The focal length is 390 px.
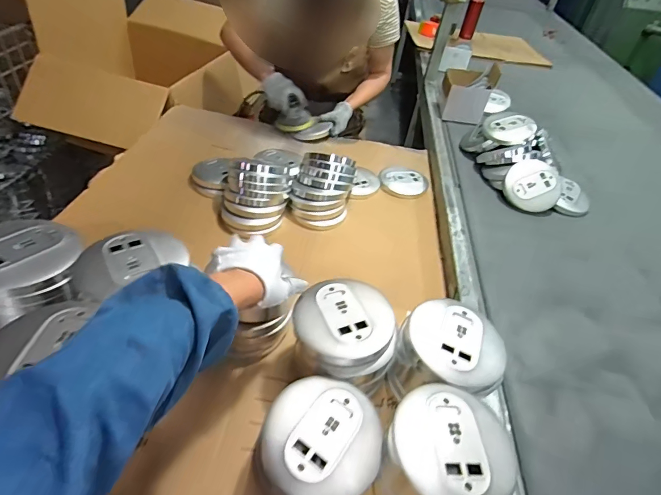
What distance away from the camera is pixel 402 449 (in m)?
0.410

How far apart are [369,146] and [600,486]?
0.894 meters

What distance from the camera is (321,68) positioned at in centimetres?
111.8

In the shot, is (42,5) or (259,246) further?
(42,5)

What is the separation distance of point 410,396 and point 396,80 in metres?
2.525

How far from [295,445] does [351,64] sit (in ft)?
3.341

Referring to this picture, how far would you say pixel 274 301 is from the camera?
0.456 m

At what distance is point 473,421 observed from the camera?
43.1cm

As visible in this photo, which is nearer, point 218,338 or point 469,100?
point 218,338

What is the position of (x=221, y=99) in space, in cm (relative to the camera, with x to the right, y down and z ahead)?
(-37.4, -50.8, 133.7)

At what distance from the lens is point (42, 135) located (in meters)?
1.257

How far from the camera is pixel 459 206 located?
886mm

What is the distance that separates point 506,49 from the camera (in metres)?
1.602

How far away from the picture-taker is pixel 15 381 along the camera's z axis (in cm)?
24.2

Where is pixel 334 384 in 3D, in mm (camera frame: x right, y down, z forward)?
(4, 162, 463)

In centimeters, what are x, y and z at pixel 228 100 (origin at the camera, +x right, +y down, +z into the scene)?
(-35.3, -51.1, 135.6)

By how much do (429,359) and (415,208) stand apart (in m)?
0.506

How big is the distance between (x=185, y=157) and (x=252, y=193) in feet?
0.844

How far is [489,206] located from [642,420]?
19.40 inches

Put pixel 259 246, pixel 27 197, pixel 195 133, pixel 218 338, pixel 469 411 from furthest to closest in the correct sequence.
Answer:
pixel 27 197, pixel 195 133, pixel 259 246, pixel 469 411, pixel 218 338

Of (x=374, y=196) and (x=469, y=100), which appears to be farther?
(x=469, y=100)

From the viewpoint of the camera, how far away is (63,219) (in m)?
0.737

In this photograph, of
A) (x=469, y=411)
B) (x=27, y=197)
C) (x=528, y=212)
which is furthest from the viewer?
(x=27, y=197)
